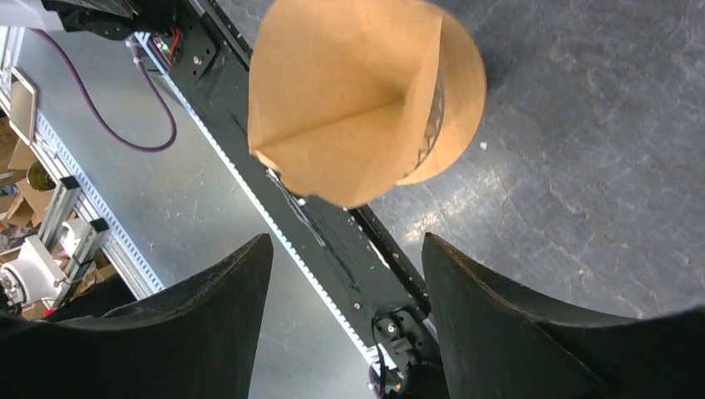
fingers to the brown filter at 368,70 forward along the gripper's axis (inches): 4
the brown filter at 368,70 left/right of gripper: right
